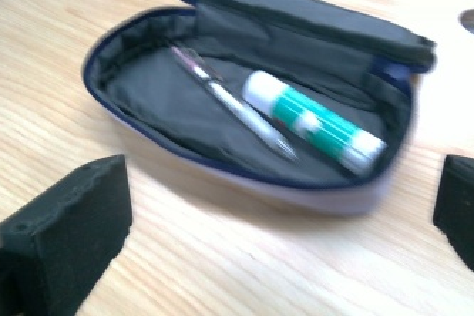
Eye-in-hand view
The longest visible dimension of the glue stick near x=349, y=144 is 10.0 cm.
